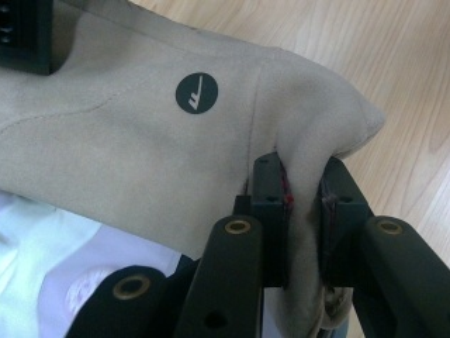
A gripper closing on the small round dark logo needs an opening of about 17 mm.
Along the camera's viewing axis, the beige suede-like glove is 120 mm out.
